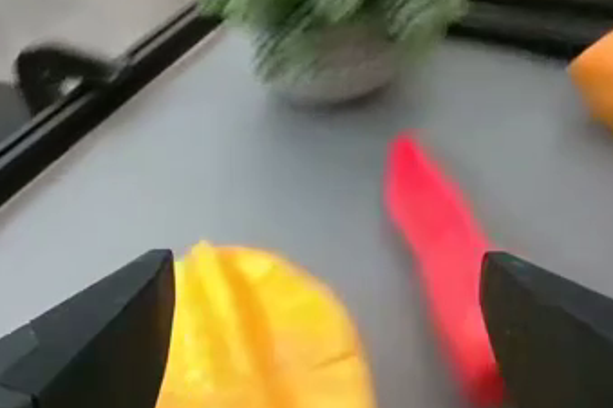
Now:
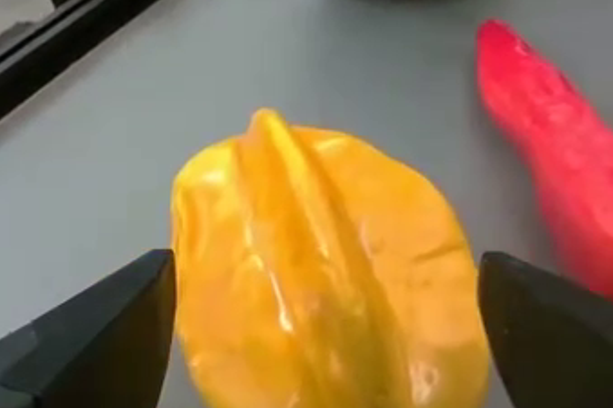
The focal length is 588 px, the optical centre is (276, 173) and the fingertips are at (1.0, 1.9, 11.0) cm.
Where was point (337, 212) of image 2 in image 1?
[253, 337]
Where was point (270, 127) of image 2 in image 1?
[204, 261]
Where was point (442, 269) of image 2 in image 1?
[336, 374]
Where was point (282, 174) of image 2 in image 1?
[212, 307]
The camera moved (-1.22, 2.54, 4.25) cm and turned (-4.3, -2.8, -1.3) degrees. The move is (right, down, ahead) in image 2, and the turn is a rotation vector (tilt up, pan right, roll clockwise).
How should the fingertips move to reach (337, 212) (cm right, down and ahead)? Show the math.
Match in image 1: (253, 337)
Lens distortion: small
With the camera's turn undone = (253, 337) rotated by (4.3, 2.8, 1.3) degrees = (279, 290)
Parallax in y = 290 - 212 = 78 px
Pixels from centre = 290 - 173 = 117 px
Depth = (focal length · move down - pixels from centre · move ahead) / parallax = (588 · 2.54 - 117 · 4.25) / 78 = (1493.52 - 497.25) / 78 = 996.27 / 78 = 12.8 cm
Right of the camera = (x - centre x) · depth / focal length = (337 - 276) · 12.8 / 588 = 1.3 cm
Down from the camera = (y - centre y) · depth / focal length = (212 - 173) · 12.8 / 588 = 0.8 cm
Offset = (right, down, depth) - fingertips = (1.3, 0.8, 12.8) - (1.0, 1.9, 11.0) = (0.3, -1.1, 1.8) cm
Would closing now pinch that exact spot? no
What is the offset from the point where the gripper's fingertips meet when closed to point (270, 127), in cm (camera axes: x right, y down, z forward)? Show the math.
Match in image 1: (204, 261)
Lens distortion: small
With the camera's turn undone = (204, 261) rotated by (4.3, 2.8, 1.3) degrees = (232, 215)
Parallax in y = 215 - 127 = 88 px
Pixels from centre = 215 - 173 = 42 px
Depth = (focal length · move down - pixels from centre · move ahead) / parallax = (588 · 2.54 - 42 · 4.25) / 88 = (1493.52 - 178.5) / 88 = 1315.02 / 88 = 14.9 cm
Right of the camera = (x - centre x) · depth / focal length = (270 - 276) · 14.9 / 588 = -0.2 cm
Down from the camera = (y - centre y) · depth / focal length = (127 - 173) · 14.9 / 588 = -1.2 cm
Offset = (right, down, depth) - fingertips = (-0.2, -1.2, 14.9) - (1.0, 1.9, 11.0) = (-1.2, -3.1, 3.9) cm
Would closing now pinch that exact spot? no
